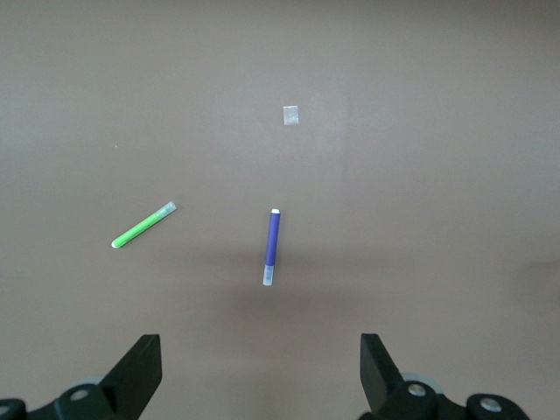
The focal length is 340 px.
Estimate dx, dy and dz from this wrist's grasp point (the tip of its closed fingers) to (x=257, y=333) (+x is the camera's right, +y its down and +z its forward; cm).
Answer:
(-3.4, 15.1, 43.8)

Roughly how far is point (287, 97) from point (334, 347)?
43.9 cm

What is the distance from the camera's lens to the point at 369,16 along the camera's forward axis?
21.16 inches

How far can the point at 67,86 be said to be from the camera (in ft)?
1.88

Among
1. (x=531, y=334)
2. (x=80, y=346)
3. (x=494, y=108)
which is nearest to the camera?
(x=494, y=108)

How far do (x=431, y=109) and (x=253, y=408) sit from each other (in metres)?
0.61

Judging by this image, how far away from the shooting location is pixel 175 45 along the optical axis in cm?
55.7

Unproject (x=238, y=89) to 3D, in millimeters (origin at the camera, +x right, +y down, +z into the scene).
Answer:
(-73, -205, 559)

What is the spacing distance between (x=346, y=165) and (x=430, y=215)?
0.538 ft

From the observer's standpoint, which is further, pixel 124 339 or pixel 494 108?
pixel 124 339

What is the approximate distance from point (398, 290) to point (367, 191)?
18.1cm

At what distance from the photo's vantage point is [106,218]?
594 millimetres

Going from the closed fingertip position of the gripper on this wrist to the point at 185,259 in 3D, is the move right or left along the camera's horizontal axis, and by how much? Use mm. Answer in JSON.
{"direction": "left", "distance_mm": 161}

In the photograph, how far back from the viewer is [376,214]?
570mm

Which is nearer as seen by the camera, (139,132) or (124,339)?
(139,132)

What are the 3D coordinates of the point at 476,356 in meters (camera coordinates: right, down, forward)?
(0.339, 0.250, 0.588)

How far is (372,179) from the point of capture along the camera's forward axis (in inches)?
22.24

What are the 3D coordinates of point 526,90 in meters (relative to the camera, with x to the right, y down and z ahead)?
(0.390, -0.197, 0.538)

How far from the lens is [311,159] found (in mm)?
566

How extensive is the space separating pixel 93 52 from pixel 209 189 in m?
0.30

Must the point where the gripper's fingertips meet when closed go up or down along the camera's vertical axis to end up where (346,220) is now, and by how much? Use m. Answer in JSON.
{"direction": "up", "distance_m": 0.050}

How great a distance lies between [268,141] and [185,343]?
0.39 meters

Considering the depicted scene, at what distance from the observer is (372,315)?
1.933ft

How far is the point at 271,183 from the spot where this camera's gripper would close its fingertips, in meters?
0.42

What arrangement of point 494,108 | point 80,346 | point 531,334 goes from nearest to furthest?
point 494,108 < point 531,334 < point 80,346

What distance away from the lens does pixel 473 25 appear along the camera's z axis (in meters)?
0.53
